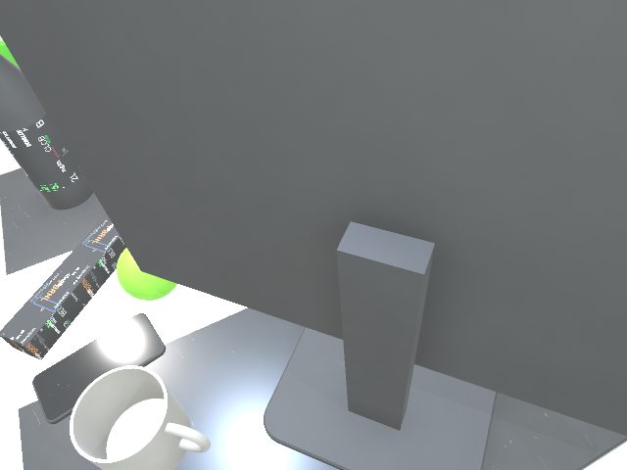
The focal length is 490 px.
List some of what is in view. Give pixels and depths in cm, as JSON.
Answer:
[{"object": "phone", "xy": [93, 362], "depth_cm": 57.0}, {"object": "mug", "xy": [130, 421], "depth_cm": 52.7}, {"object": "box", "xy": [65, 292], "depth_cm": 60.4}]

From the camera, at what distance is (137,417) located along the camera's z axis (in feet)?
1.735

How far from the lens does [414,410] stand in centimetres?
50.3

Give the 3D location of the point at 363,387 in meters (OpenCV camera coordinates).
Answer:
(0.046, 0.139, 0.446)

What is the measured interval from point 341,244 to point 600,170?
144mm

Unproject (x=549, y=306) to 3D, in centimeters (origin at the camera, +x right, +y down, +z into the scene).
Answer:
(14.6, 4.5, 30.4)

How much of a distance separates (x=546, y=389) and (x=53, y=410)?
19.50 inches

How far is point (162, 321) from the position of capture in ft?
1.995

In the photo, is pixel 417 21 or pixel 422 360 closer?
pixel 417 21

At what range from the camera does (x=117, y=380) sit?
49.4cm

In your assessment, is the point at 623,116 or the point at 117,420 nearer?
the point at 623,116

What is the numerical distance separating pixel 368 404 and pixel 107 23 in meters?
0.385

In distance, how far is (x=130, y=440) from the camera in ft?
1.685

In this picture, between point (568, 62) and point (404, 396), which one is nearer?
point (568, 62)

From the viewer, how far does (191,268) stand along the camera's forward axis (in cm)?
46.9

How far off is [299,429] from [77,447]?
206mm

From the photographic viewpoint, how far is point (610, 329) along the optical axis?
29.7 centimetres

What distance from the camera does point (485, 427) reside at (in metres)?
0.487
